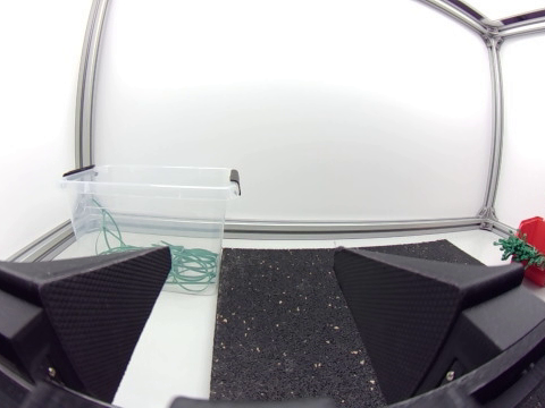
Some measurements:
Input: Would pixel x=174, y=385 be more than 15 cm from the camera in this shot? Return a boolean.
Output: True
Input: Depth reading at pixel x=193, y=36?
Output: 50.6 cm.
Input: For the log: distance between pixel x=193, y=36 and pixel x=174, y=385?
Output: 67.4 cm.
